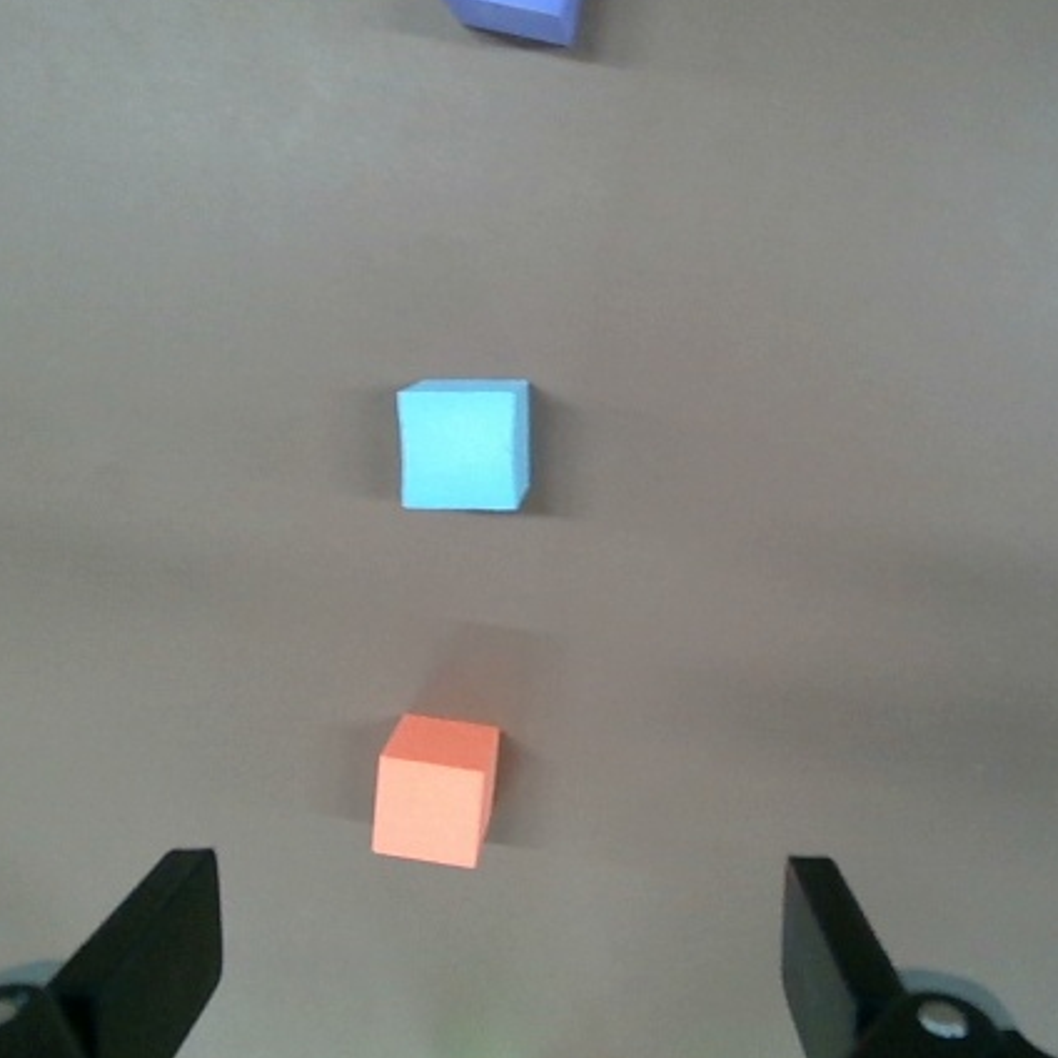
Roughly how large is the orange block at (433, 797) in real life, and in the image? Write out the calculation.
Physical size ~ 8.1 cm
Opposite edges: (425, 859), (444, 720)
Size in the image = sqrt((444 - 425)**2 + (859 - 720)**2) = 140 px
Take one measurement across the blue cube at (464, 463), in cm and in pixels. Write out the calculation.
Physical size ~ 6.6 cm
Opposite edges: (464, 380), (464, 510)
Size in the image = 510 - 380 = 130 px
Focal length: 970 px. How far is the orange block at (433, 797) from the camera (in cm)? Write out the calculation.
Depth = focal length * physical size / size in the image = 970 * 8.1 / 140 = 56.1 cm
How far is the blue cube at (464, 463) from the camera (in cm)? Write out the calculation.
Depth = focal length * physical size / size in the image = 970 * 6.6 / 130 = 49.2 cm
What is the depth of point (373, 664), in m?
0.59
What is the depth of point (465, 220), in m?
0.52
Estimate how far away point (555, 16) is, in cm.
44.8
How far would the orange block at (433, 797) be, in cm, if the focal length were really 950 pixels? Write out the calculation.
Depth = focal length * physical size / size in the image = 950 * 8.1 / 140 = 55.0 cm
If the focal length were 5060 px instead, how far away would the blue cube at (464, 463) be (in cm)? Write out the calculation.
Depth = focal length * physical size / size in the image = 5060 * 6.6 / 130 = 256.9 cm
